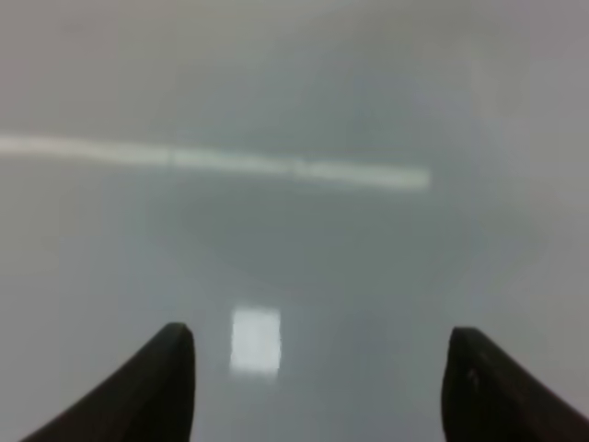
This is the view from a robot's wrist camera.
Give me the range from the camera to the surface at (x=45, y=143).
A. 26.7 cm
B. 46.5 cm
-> A.
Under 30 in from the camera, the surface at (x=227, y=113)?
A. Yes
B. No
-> A.
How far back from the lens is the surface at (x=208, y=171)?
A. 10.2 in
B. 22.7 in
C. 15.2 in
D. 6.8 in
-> A.
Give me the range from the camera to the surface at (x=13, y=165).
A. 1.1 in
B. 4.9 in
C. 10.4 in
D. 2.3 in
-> C.
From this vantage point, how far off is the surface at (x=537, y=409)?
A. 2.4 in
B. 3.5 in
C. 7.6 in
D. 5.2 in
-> B.
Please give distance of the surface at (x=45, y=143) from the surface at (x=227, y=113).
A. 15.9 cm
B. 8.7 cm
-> B.
